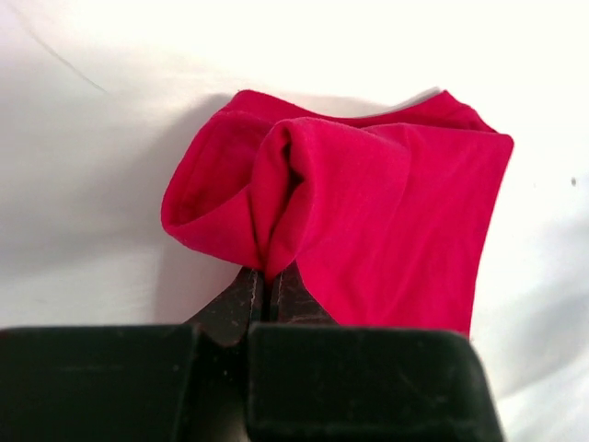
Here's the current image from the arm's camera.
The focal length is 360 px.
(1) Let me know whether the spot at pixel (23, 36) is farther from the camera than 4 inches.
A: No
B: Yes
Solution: B
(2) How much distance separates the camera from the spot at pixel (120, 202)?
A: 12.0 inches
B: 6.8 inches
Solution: B
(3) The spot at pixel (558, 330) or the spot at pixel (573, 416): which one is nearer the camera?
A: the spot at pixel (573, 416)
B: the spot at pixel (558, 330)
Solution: B
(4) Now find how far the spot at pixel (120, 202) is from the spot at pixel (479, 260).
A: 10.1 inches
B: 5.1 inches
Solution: A
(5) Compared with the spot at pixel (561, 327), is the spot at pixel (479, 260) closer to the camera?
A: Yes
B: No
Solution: A
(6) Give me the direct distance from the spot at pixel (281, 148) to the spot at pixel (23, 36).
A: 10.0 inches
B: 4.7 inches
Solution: B
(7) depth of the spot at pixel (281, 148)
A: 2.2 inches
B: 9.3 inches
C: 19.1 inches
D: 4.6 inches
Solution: D
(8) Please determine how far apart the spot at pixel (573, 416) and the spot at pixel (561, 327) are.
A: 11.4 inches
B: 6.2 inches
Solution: B
